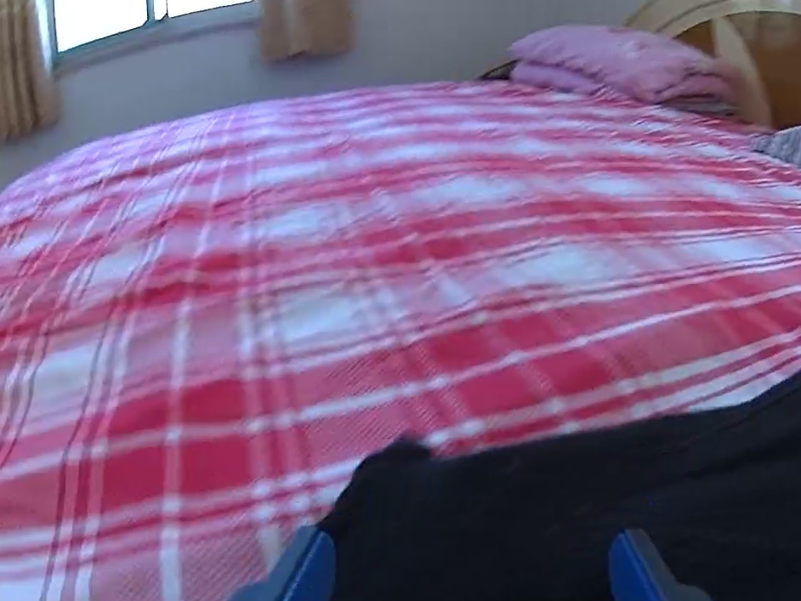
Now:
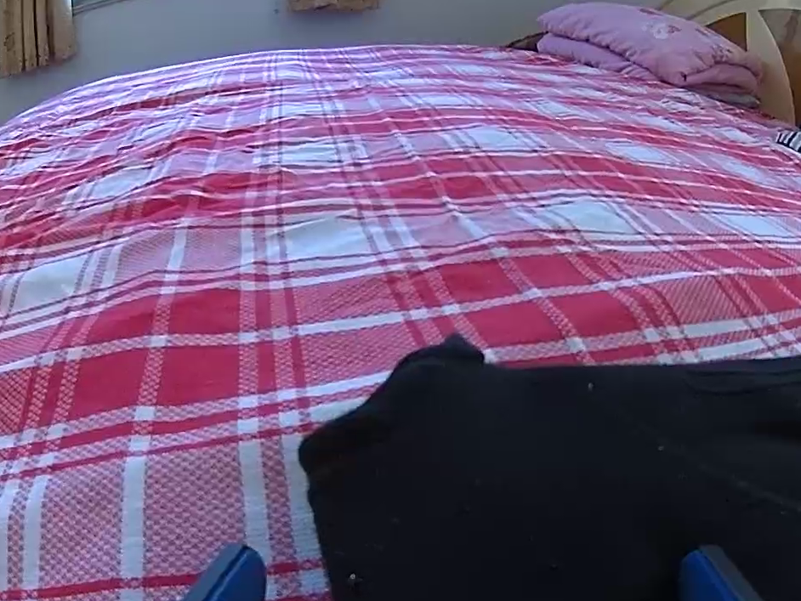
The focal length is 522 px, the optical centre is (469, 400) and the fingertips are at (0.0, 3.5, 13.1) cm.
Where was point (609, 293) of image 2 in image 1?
[584, 349]
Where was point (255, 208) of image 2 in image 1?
[249, 288]
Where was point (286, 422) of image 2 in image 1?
[298, 506]
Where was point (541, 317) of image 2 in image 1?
[522, 381]
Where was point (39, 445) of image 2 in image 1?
[78, 538]
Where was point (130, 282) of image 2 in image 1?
[140, 374]
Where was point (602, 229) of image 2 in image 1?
[579, 278]
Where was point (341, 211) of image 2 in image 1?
[330, 285]
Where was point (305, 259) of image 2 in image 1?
[301, 341]
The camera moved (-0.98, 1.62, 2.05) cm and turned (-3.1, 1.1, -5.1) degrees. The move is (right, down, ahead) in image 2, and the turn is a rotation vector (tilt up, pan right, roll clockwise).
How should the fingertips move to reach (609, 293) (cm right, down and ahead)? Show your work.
Same point in image 1: (584, 349)
Lens distortion: too large to triangulate
Depth: about 24.3 cm
Right of the camera: about 6.8 cm
Down from the camera: about -5.2 cm
From the fingertips = (right, down, depth) - fingertips = (6.8, -5.2, 24.3) - (0.0, 3.5, 13.1) = (6.8, -8.7, 11.2) cm
Between the fingers? no
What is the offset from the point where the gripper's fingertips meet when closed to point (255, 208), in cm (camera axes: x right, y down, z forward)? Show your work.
Same point in image 1: (249, 288)
Lens distortion: too large to triangulate
Depth: about 28.7 cm
Right of the camera: about -13.2 cm
Down from the camera: about -11.9 cm
From the fingertips = (right, down, depth) - fingertips = (-13.2, -11.9, 28.7) - (0.0, 3.5, 13.1) = (-13.2, -15.4, 15.6) cm
Between the fingers? no
